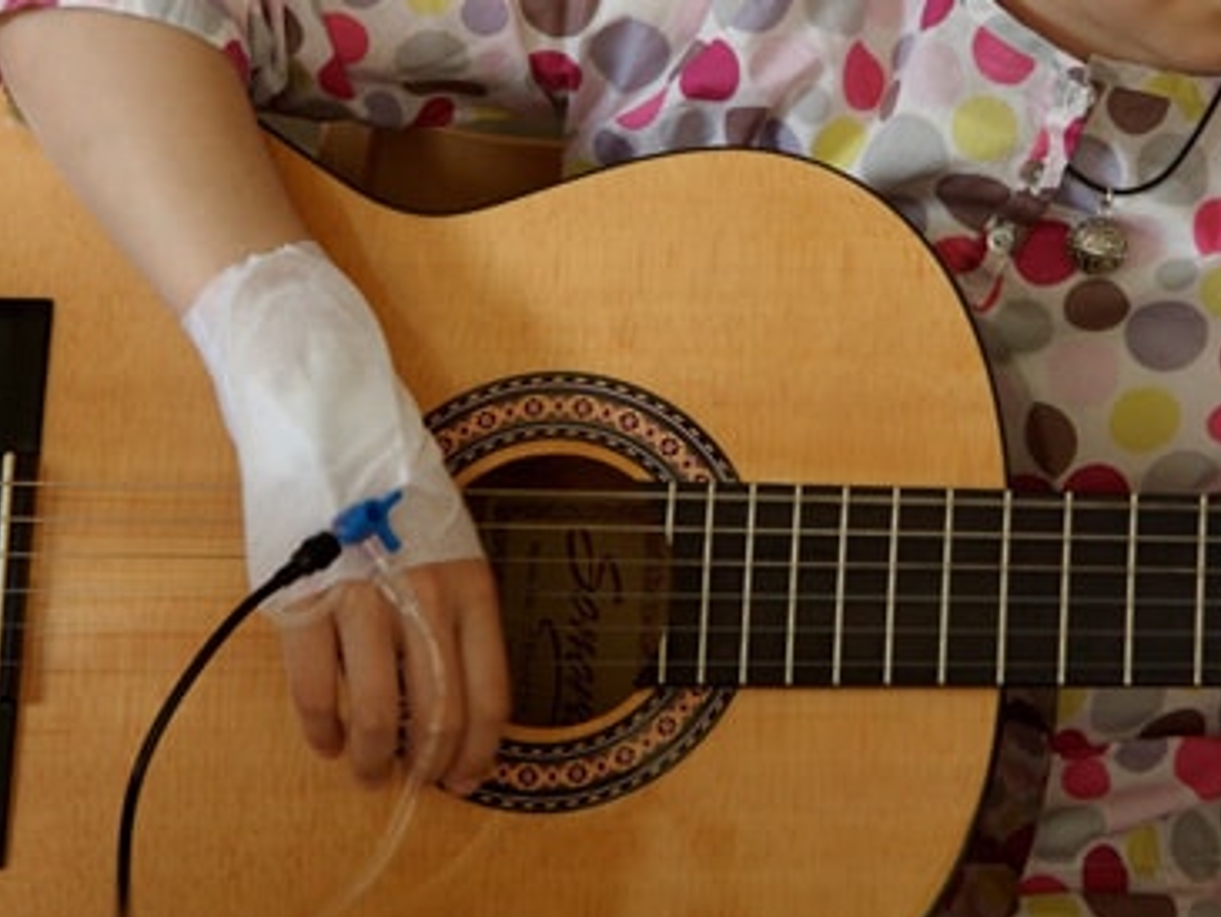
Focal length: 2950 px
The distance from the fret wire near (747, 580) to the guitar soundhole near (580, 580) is 54 millimeters.
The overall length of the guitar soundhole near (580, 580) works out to 136 millimeters.
